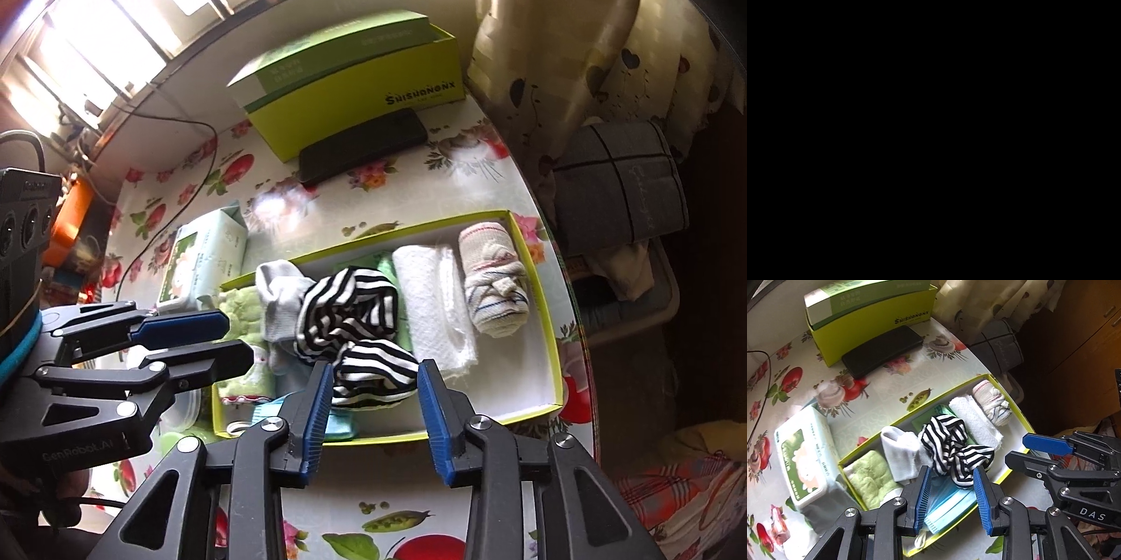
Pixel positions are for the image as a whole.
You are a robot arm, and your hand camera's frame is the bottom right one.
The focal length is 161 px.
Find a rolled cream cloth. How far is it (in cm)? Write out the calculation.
Location: (992, 401)
Endpoints: (979, 383), (1007, 423)
Size in pixels = sqrt((1007 - 979)^2 + (423 - 383)^2) = 49 px
Actual size ≈ 8.1 cm
Depth = focal length * actual size / size in pixels = 161 * 8.1 / 49 = 26.6 cm
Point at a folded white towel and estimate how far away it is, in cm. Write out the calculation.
Location: (975, 419)
Endpoints: (956, 397), (998, 450)
Size in pixels = sqrt((998 - 956)^2 + (450 - 397)^2) = 68 px
Actual size ≈ 10.3 cm
Depth = focal length * actual size / size in pixels = 161 * 10.3 / 68 = 24.4 cm
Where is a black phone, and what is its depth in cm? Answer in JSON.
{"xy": [881, 352], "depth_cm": 26.1}
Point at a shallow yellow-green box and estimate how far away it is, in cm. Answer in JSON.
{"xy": [1014, 430], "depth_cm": 28.9}
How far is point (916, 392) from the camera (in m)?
0.26
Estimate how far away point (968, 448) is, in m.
0.22
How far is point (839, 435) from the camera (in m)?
0.20
